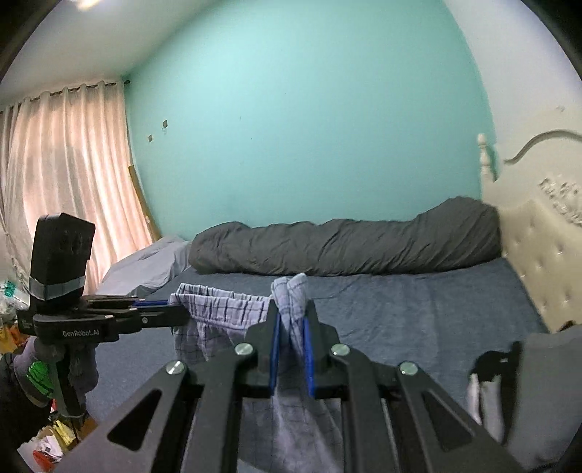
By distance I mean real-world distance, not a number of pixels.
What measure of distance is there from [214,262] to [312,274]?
0.546 metres

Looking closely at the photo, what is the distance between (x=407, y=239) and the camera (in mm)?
768

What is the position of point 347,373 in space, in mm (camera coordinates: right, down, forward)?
(19, 42, 66)

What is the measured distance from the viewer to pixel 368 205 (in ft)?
3.317

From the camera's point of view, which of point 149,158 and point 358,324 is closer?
point 358,324

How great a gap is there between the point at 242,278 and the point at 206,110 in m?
1.079

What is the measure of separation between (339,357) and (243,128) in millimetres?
1308

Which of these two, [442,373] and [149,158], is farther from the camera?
[149,158]

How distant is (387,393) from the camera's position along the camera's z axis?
0.061 meters

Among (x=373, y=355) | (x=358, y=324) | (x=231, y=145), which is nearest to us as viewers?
(x=373, y=355)

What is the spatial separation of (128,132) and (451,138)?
243.5cm

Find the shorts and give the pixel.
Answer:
(218,306)

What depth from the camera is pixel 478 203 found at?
0.618 meters

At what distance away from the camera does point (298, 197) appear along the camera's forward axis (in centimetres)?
115.7

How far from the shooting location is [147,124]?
53.57 inches

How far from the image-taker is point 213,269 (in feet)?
3.916

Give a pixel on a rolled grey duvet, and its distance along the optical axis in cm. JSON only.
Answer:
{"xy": [346, 240], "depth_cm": 93.2}

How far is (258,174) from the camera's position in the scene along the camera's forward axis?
120.4 centimetres

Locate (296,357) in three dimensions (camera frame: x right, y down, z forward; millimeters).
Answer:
(3, 56, 107)
